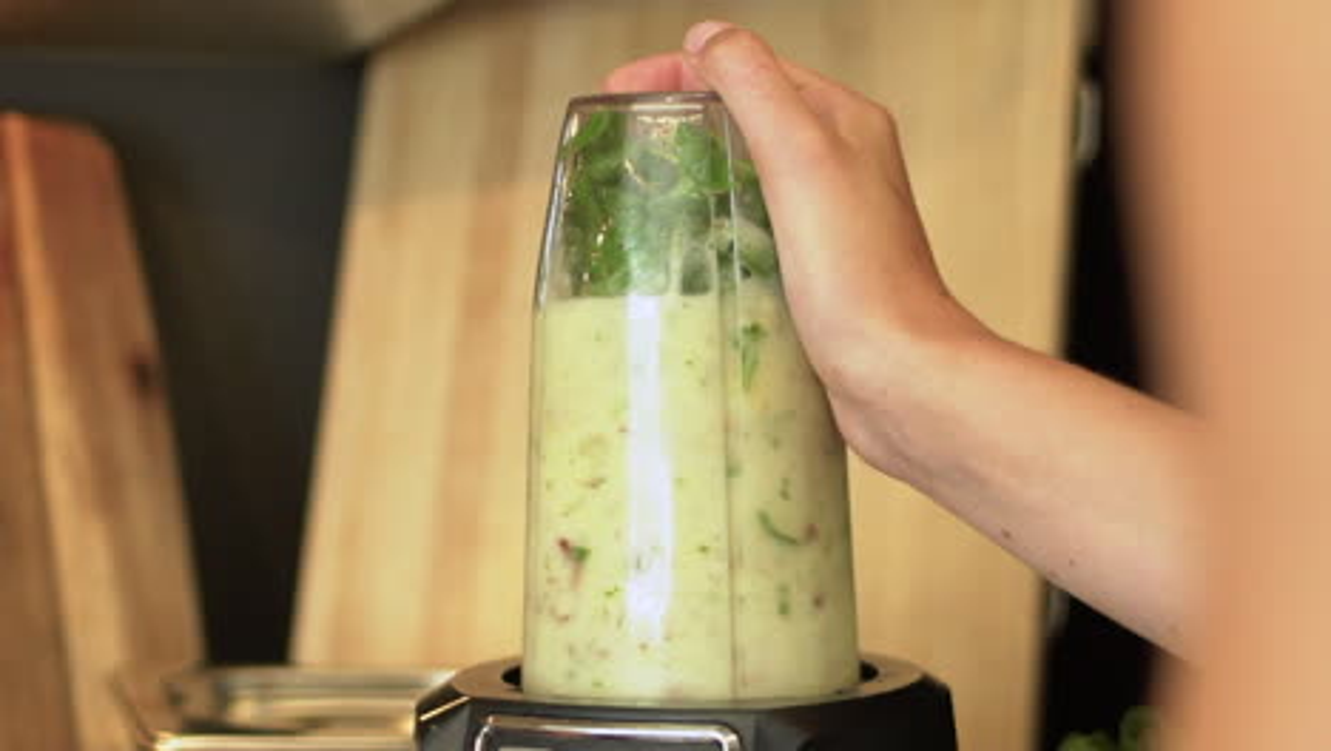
The estimated width of the blender cup seen at 678,430 is 0.091 meters.
The length of the blender cup seen at 678,430 is about 0.185 meters.
From the lens, the blender cup seen at 678,430 is about 0.865 meters away.
